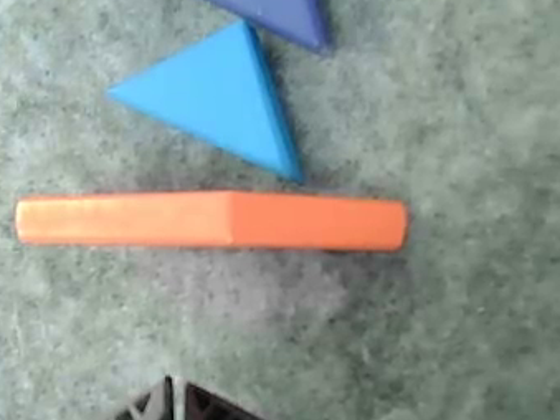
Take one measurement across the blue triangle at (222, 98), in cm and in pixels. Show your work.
Physical size ≈ 2.6 cm
Opposite edges: (203, 139), (254, 30)
Size in the image = √((254 − 203)² + (139 − 30)²) = 120 px
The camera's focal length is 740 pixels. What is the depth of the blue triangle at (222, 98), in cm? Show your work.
Depth = focal length × physical size / size in the image = 740 × 2.6 / 120 = 16.0 cm
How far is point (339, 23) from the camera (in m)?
0.165
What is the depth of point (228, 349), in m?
0.171
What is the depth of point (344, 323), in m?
0.162
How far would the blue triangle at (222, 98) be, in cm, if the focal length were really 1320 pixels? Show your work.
Depth = focal length × physical size / size in the image = 1320 × 2.6 / 120 = 28.6 cm
